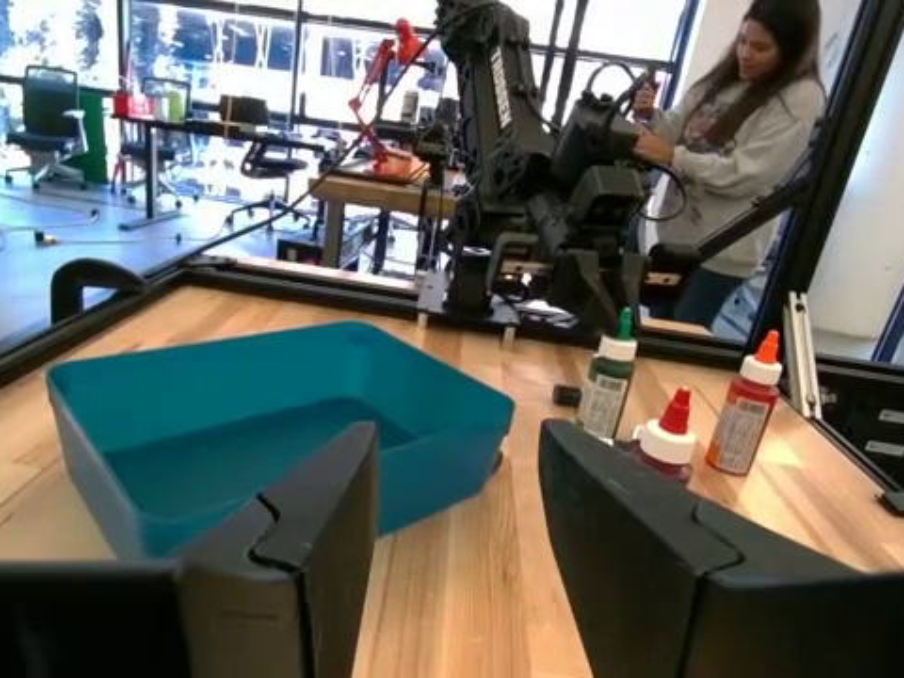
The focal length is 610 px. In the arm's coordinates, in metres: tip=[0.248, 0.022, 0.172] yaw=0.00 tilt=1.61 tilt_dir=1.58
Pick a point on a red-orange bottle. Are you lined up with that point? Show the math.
Red-orange bottle: pixel (752, 398)
Spot straight below the gripper: below the picture
Gap right in the picture ≈ 0.273 m
Gap up in the picture ≈ 0.343 m
Picture right, in the arm's axes = (cos(yaw), sin(yaw)) = (cos(0.00), sin(0.00)) = (1.000, 0.000)
Picture up, in the arm's axes = (-sin(yaw), cos(yaw)) = (0.000, 1.000)
Move = gap right · picture right + gap up · picture up = 0.273 · (1.000, 0.000) + 0.343 · (0.000, 1.000) = (0.273, 0.343) m
Goal = tip + move = (0.248, 0.022) + (0.273, 0.343) = (0.521, 0.365) m
Length of the move = √(0.273² + 0.343²) = 0.438 m
Lined up (within 0.02 m)? 0.438 ≥ 0.02, so no
